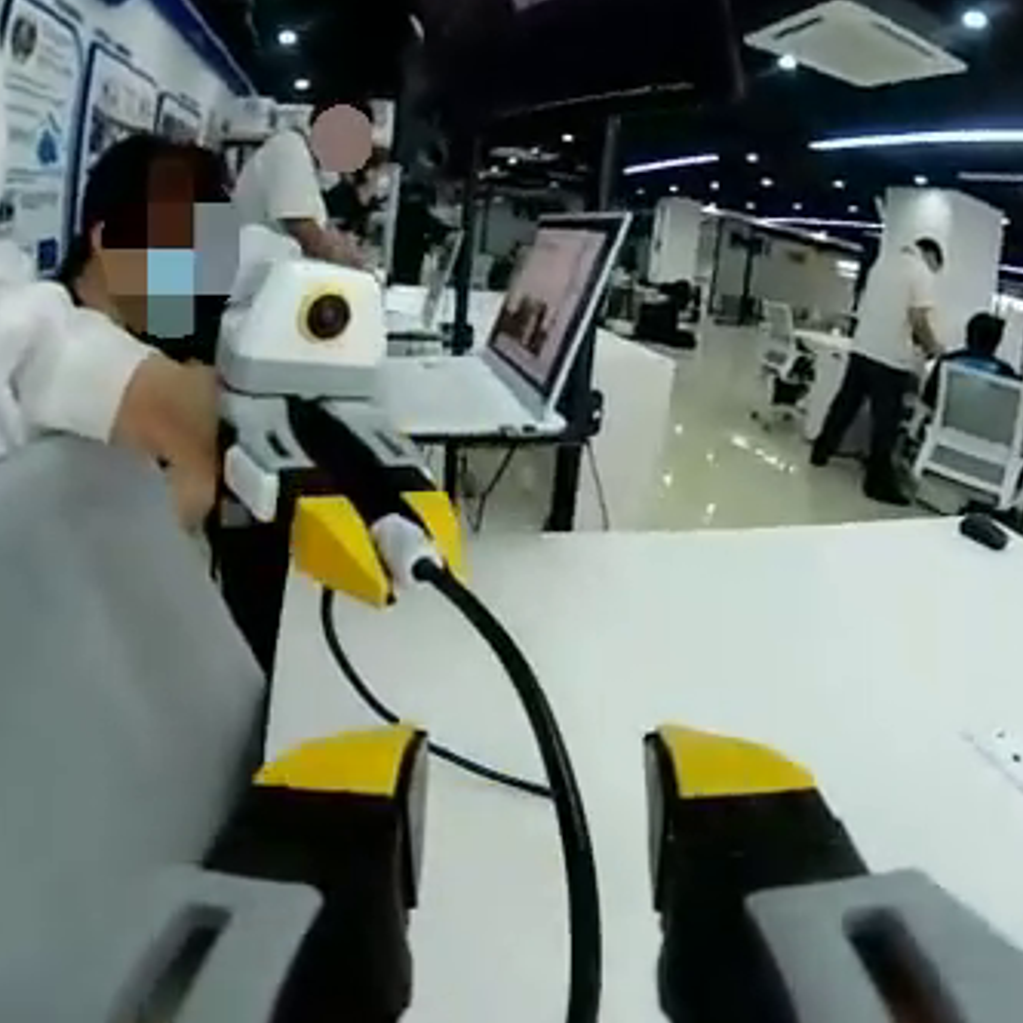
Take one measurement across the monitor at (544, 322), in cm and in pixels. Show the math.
Real size ~ 22.0 cm
Endpoints: (522, 380), (585, 217)
Size in the image = sqrt((585 - 522)**2 + (380 - 217)**2) = 175 px
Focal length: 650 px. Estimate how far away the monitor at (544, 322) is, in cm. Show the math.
Distance = focal length * real size / size in the image = 650 * 22.0 / 175 = 81.7 cm
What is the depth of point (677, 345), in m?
5.54
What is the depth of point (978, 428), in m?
2.28
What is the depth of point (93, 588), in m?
0.30
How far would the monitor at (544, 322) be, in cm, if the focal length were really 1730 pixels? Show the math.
Distance = focal length * real size / size in the image = 1730 * 22.0 / 175 = 217.5 cm
